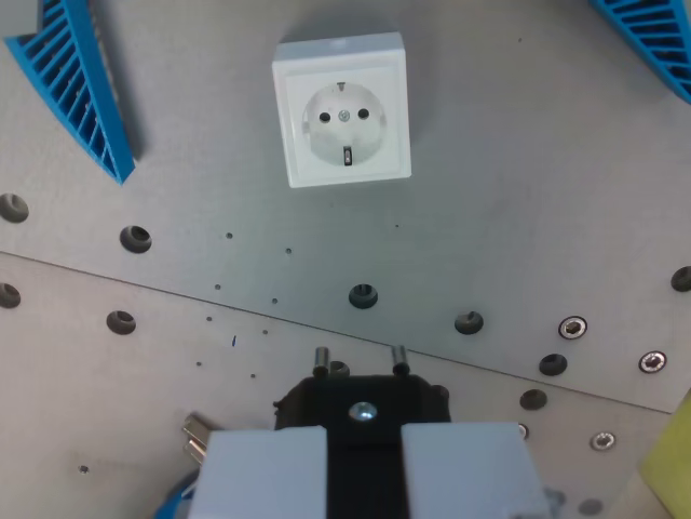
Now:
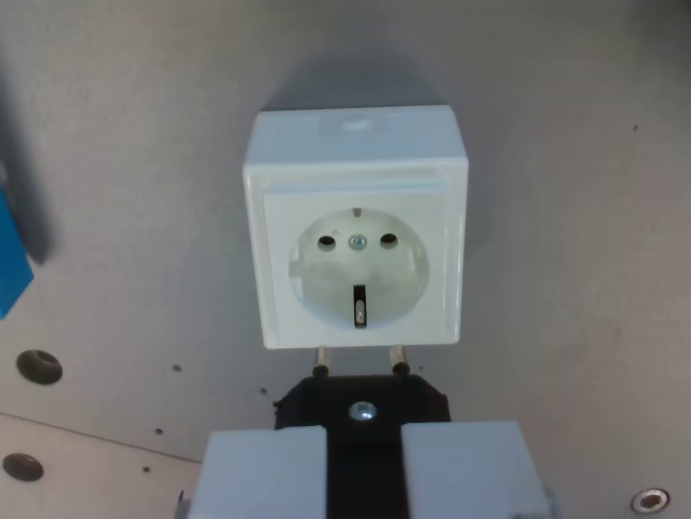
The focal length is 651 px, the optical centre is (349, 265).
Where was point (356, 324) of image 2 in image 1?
[345, 164]
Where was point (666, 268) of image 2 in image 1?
[555, 138]
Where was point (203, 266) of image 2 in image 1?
[245, 155]
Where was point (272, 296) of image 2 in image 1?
[293, 147]
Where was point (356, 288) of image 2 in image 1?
[345, 147]
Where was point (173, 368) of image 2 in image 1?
[228, 235]
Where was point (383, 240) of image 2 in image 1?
[360, 114]
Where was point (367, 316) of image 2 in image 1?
[352, 160]
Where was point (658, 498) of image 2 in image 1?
[578, 326]
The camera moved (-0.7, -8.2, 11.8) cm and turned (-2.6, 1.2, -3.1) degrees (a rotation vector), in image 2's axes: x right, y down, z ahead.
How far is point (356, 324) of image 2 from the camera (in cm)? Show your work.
In image 1: (345, 164)
Lens distortion: small
Without the rotation = (345, 164) rotated by (2.6, -1.2, 3.1) degrees = (338, 133)
Disparity in y = 133 - 324 = -191 px
Pixels from centre = 133 - 265 = -132 px
Depth = (focal length * move down - pixels from centre * move ahead) / disparity = (651 * (-8.2) - (-132) * 11.8) / (-191) = (-5338.2 - (-1557.6)) / (-191) = -3780.6 / (-191) = 19.8 cm
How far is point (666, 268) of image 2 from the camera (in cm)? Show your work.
In image 1: (555, 138)
Lens distortion: small
Without the rotation = (555, 138) rotated by (2.6, -1.2, 3.1) degrees = (549, 119)
Disparity in y = 119 - 268 = -149 px
Pixels from centre = 119 - 265 = -146 px
Depth = (focal length * move down - pixels from centre * move ahead) / disparity = (651 * (-8.2) - (-146) * 11.8) / (-149) = (-5338.2 - (-1722.8)) / (-149) = -3615.4 / (-149) = 24.3 cm
